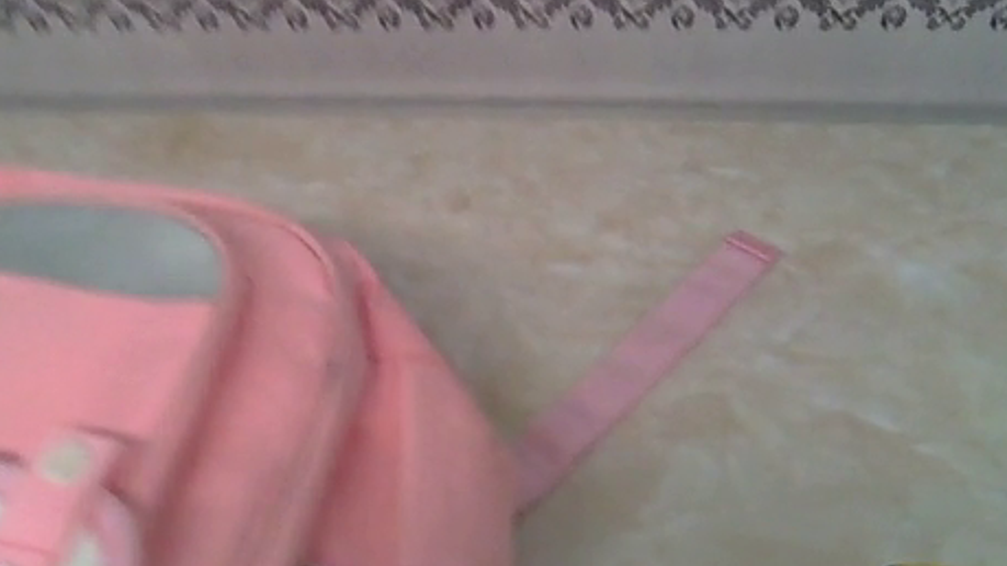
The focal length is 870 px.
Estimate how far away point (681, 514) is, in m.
0.327
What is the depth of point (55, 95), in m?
0.598
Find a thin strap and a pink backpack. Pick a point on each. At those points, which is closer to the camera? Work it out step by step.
Thin strap: pixel (564, 431), depth ≈ 35.8 cm
Pink backpack: pixel (150, 402), depth ≈ 23.7 cm
Depths: 23.7 < 35.8
Closer to the camera: pink backpack
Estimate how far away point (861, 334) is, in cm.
38.4
